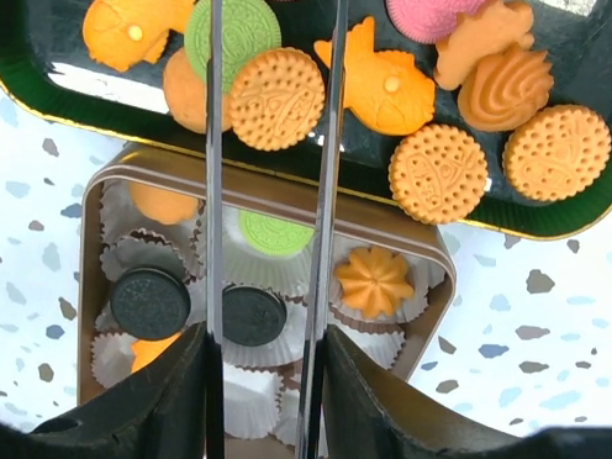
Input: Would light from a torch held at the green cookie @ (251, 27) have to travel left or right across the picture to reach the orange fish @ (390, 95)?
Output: Right
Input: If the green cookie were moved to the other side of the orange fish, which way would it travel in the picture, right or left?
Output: Right
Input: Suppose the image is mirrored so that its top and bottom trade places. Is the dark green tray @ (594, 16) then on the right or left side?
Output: Right
